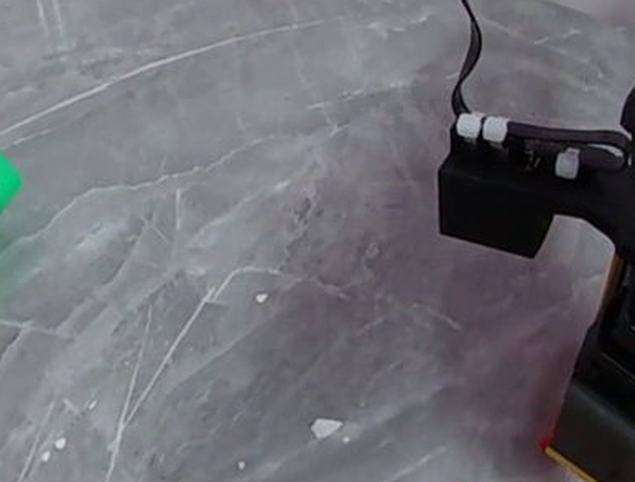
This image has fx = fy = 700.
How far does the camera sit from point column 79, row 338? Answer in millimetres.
321 mm.
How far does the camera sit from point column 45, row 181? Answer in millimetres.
387 mm.
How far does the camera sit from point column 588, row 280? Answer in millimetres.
361 mm.
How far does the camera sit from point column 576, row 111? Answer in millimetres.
454 mm.
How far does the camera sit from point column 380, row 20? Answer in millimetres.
511 mm.
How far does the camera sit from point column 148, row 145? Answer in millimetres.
409 mm.
